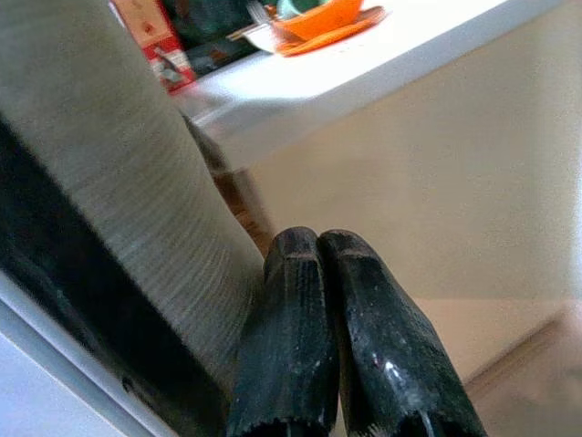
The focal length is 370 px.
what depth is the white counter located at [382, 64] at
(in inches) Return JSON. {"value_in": 14}
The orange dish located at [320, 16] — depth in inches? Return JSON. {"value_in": 22}
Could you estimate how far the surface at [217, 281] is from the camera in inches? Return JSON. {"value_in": 3}
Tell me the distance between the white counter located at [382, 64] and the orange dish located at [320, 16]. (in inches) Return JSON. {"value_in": 10}
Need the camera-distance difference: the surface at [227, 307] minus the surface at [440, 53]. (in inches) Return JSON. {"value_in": -12}
